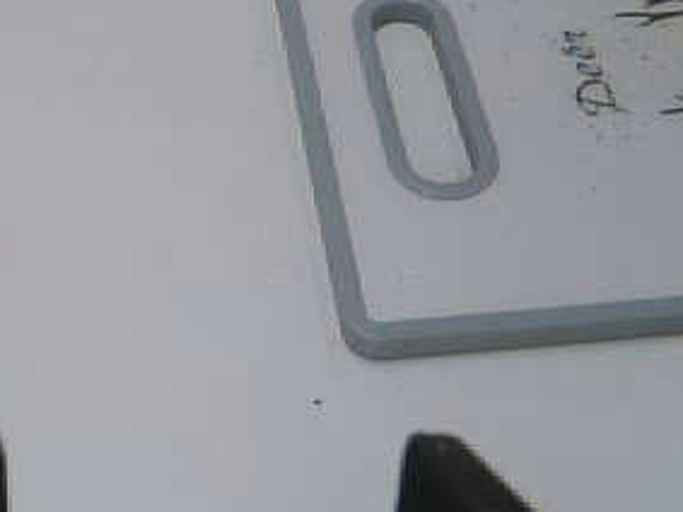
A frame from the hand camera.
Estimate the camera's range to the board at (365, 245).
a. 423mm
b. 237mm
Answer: a.
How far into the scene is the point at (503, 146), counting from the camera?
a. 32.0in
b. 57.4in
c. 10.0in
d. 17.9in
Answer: d.
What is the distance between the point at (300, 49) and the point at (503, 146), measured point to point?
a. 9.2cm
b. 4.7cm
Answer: a.
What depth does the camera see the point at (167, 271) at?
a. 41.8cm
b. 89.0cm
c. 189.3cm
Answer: a.
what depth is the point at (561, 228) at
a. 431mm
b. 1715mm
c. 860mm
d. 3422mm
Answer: a.
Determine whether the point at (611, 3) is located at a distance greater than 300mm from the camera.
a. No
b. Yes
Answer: b.
